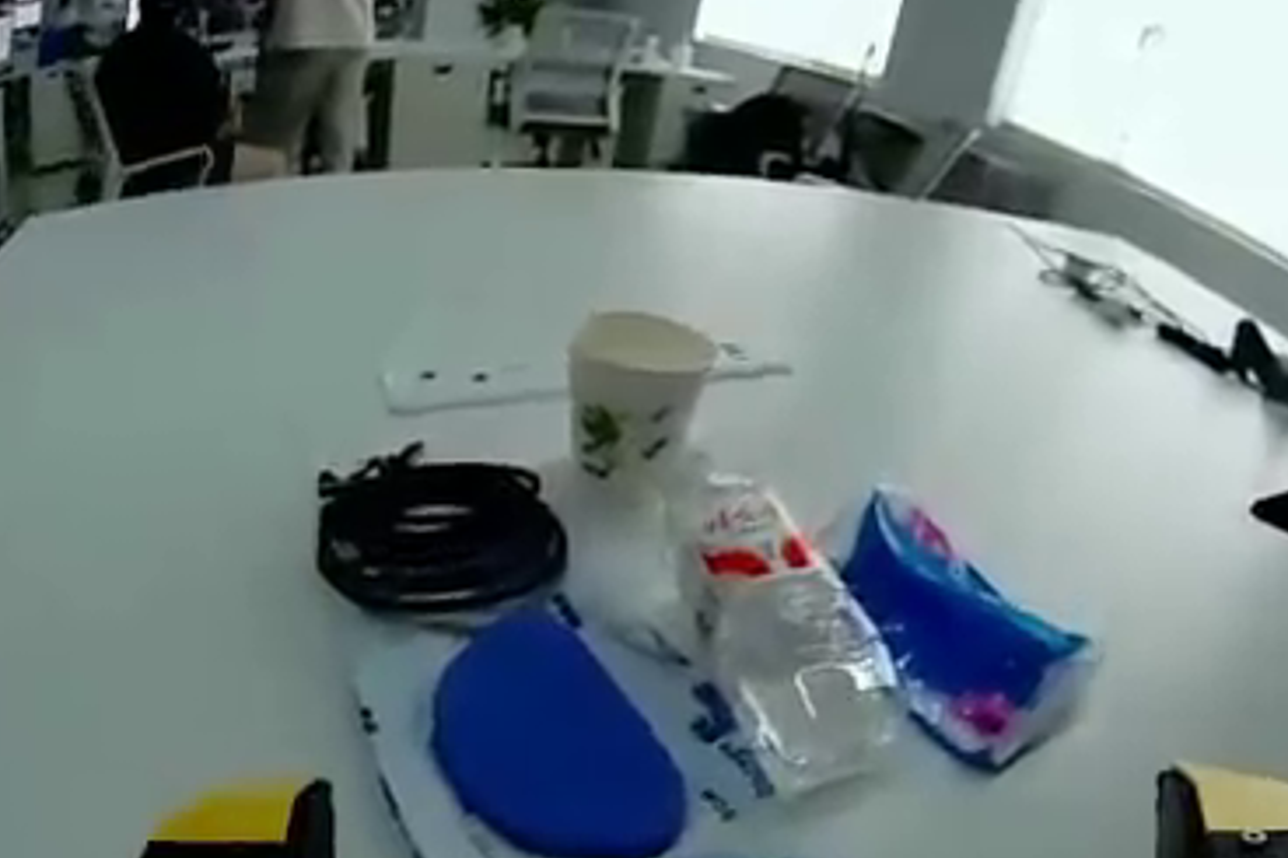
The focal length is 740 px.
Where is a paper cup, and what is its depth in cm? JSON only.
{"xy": [638, 369], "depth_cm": 33.4}
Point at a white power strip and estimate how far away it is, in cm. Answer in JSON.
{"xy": [428, 386], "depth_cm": 43.2}
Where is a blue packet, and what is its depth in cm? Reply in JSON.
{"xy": [988, 674], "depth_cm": 30.7}
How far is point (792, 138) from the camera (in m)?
2.474
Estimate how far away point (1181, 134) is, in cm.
195.1
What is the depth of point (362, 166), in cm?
252.9
